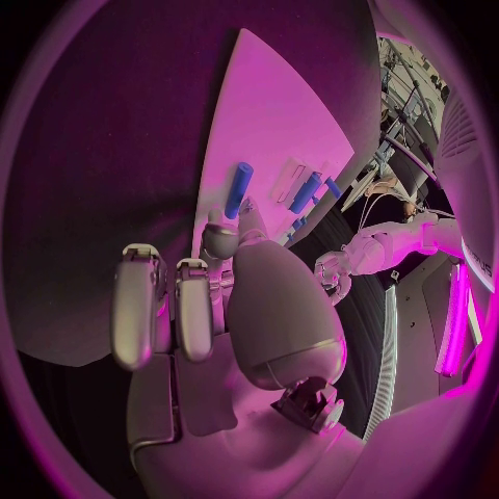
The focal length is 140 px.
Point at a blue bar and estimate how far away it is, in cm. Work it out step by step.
Location: (237, 188)
Edge pixels: (229, 217), (246, 164)
Size in the image = √((246 − 229)² + (217 − 164)²) = 56 px
True size ≈ 4.8 cm
Distance = focal length × true size ÷ size in the image = 140 × 4.8 ÷ 56 = 12.0 cm
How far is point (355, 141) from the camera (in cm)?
22.9
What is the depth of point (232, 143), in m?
0.10
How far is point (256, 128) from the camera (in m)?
0.10
